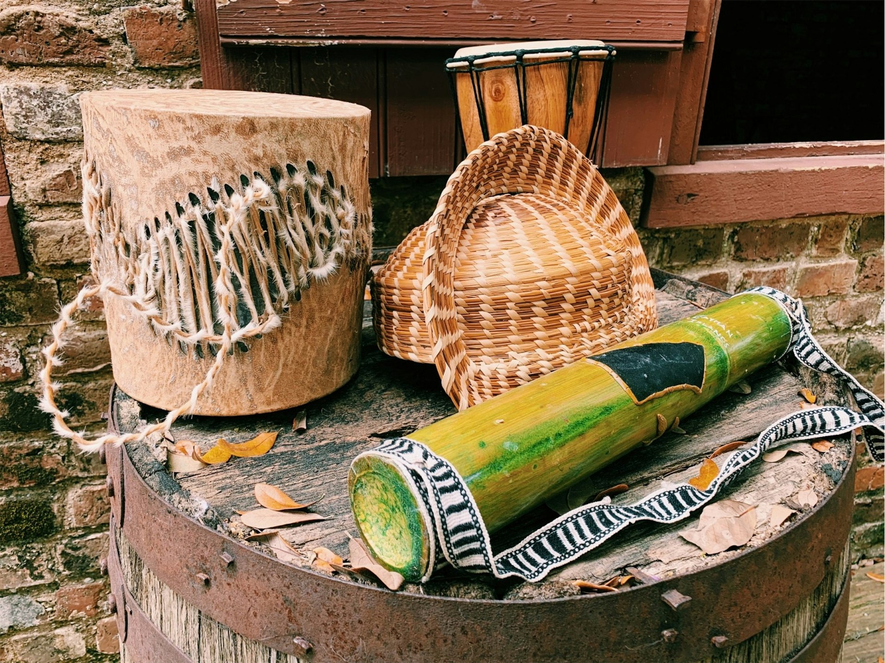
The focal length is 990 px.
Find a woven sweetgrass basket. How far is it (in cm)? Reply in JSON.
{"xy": [515, 271], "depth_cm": 82.3}
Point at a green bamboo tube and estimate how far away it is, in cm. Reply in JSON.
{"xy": [557, 431], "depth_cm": 75.0}
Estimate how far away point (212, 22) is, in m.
1.076
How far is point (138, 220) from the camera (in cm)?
80.8
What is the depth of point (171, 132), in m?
0.769
